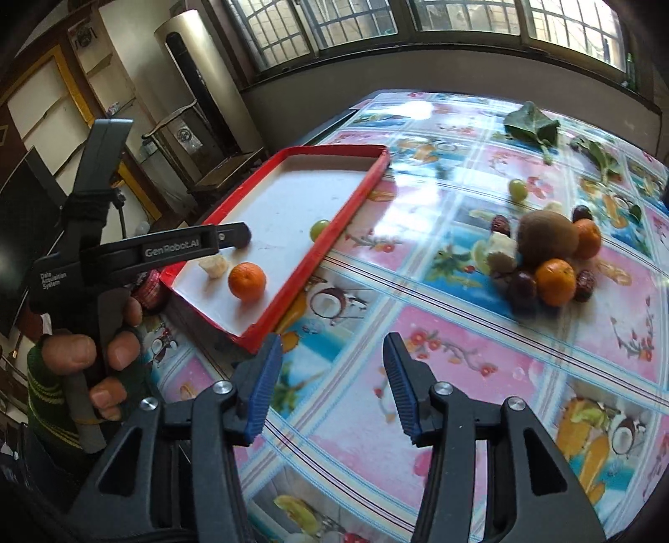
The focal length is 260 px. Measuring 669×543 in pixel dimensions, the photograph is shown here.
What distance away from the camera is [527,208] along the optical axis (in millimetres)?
207

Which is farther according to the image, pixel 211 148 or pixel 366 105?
pixel 211 148

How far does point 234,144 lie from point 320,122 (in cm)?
64.4

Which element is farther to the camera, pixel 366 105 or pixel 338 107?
pixel 338 107

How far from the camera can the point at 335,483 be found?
0.408ft

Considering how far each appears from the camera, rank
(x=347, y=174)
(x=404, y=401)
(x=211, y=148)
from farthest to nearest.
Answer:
(x=211, y=148) > (x=347, y=174) > (x=404, y=401)

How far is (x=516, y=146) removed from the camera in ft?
0.92

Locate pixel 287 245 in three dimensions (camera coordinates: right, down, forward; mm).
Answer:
(-49, -33, 277)

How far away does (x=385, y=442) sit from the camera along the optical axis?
0.14 m

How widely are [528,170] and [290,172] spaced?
0.36m

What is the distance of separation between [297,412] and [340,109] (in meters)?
1.64

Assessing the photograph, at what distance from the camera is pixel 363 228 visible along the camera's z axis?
0.26 metres

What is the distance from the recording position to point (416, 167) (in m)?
0.30

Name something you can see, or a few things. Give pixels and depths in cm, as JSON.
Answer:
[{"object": "red-rimmed white tray", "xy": [334, 234], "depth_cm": 24.5}, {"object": "orange", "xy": [246, 282], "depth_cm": 21.9}, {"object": "loose grape", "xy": [518, 189], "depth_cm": 20.5}, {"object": "glossy fruit-print cloth", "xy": [459, 333], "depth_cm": 16.5}]

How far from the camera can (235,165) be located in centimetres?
134.7

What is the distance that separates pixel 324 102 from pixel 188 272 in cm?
153.4

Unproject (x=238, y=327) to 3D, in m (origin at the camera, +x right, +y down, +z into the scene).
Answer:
(-0.088, 0.049, 0.228)

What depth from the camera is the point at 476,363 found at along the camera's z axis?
14.8 centimetres
